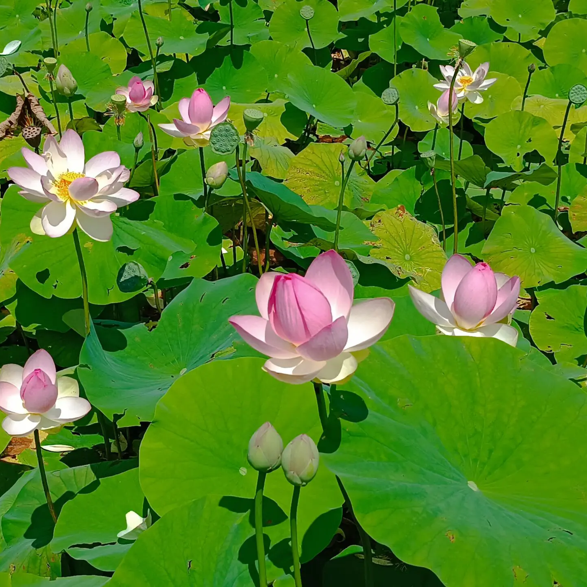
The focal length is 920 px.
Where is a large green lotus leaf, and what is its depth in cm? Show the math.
Location: (220, 446)
Edges: (159, 401), (340, 507)
Apparent span = √((340 - 159)² + (507 - 401)²) = 210 px
Real span ≈ 31.2 cm
Depth = focal length × real span / apparent span = 920 × 31.2 / 210 = 136.7 cm
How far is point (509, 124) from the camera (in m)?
2.525
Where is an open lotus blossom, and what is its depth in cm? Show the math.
Location: (312, 323)
Edges: (239, 333), (392, 308)
Apparent span = √((392 - 239)² + (333 - 308)²) = 155 px
Real span ≈ 19.3 cm
Depth = focal length × real span / apparent span = 920 × 19.3 / 155 = 114.6 cm
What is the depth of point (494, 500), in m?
1.224
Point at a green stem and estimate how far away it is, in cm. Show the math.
Location: (560, 163)
Edges: (554, 222), (568, 100)
Apparent span = √((568 - 554)² + (222 - 100)²) = 123 px
Real span ≈ 30.4 cm
Depth = focal length × real span / apparent span = 920 × 30.4 / 123 = 227.4 cm
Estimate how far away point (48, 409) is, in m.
1.462
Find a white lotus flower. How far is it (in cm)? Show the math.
Location: (73, 188)
Edges: (11, 167), (125, 205)
Apparent span = √((125 - 11)² + (205 - 167)²) = 120 px
Real span ≈ 21.2 cm
Depth = focal length × real span / apparent span = 920 × 21.2 / 120 = 162.5 cm
